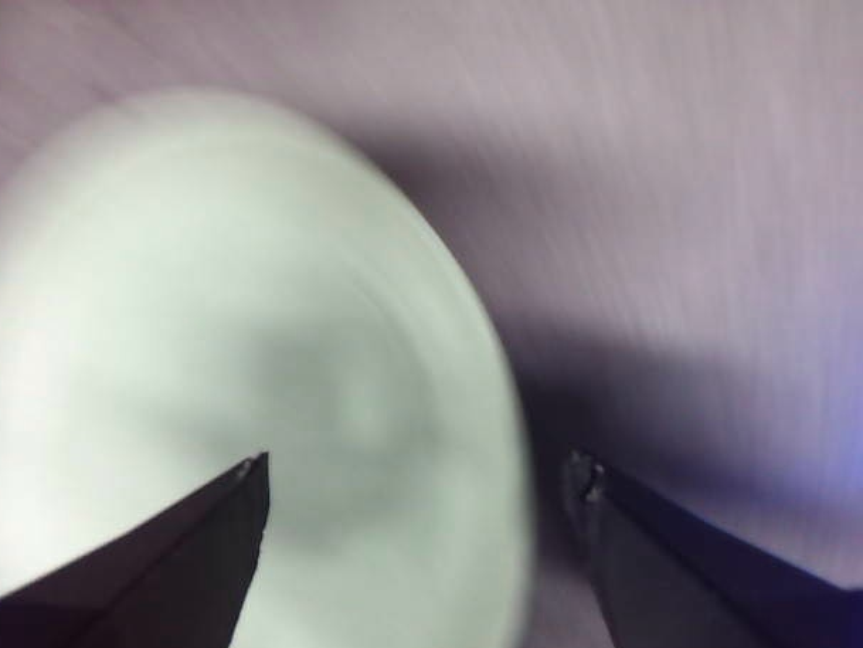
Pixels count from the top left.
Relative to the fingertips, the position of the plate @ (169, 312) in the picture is higher.
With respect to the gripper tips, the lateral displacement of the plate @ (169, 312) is 8cm to the left.
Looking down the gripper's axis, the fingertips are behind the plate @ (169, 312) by 8cm.
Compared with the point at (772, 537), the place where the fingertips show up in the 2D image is higher.
